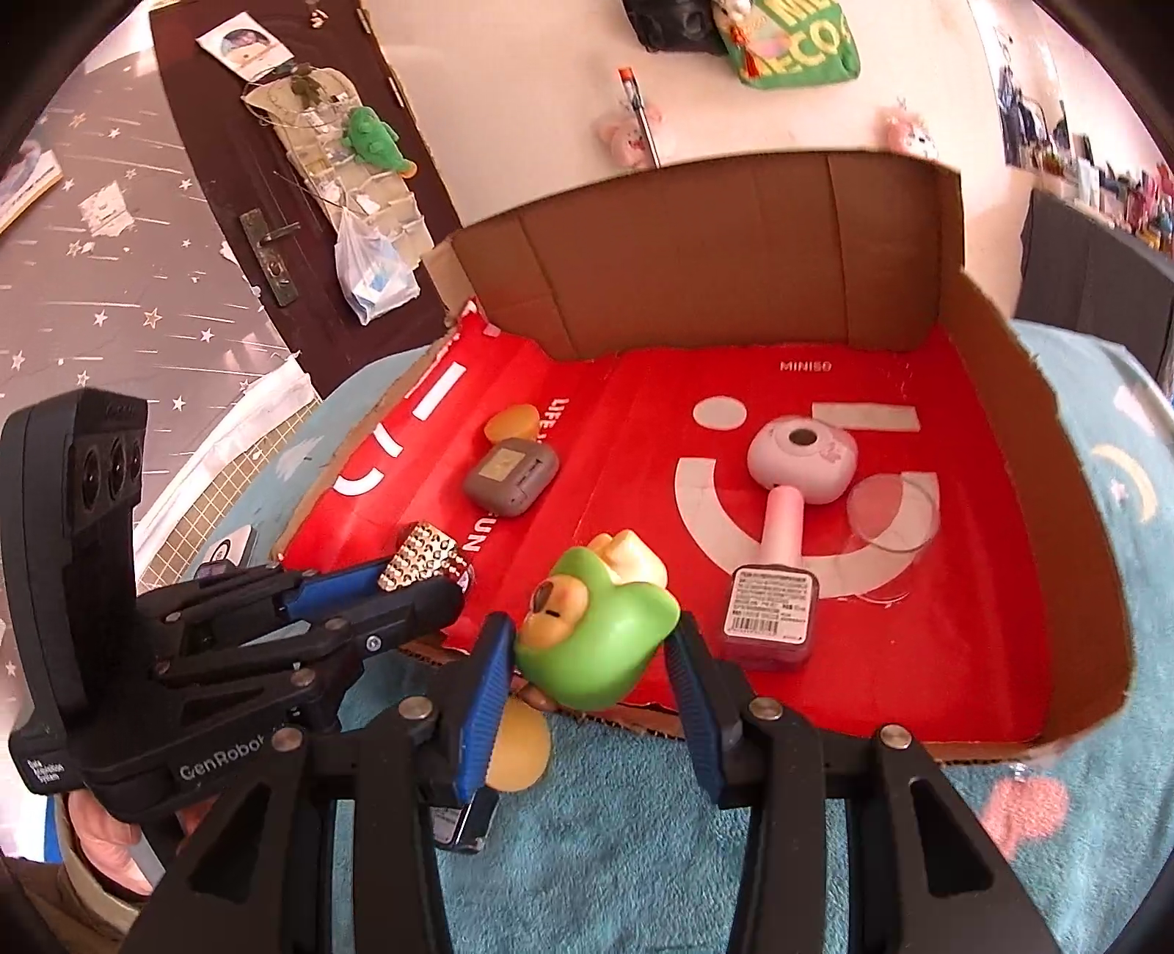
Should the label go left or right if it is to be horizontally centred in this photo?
left
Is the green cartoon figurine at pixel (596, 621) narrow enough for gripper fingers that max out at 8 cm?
yes
